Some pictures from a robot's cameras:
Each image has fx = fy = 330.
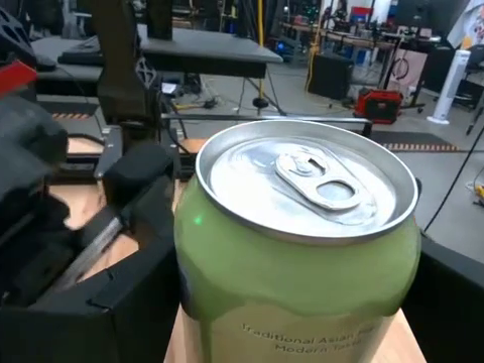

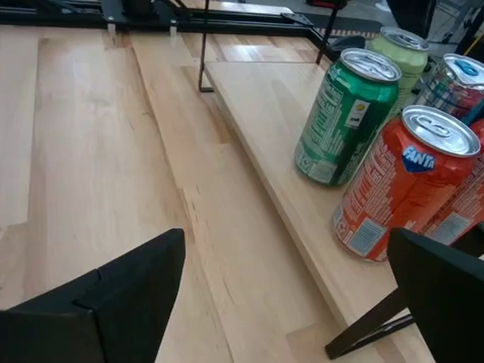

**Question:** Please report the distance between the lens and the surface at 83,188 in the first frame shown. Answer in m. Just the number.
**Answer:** 0.50

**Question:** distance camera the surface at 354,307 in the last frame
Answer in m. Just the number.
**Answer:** 0.24

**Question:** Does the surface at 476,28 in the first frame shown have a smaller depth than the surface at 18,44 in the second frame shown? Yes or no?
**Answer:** No.

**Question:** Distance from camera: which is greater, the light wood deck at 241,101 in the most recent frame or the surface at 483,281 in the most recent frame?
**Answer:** light wood deck at 241,101 in the most recent frame

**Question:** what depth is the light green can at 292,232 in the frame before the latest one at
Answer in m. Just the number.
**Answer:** 0.06

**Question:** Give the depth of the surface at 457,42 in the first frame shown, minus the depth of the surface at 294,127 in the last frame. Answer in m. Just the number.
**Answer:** 4.28

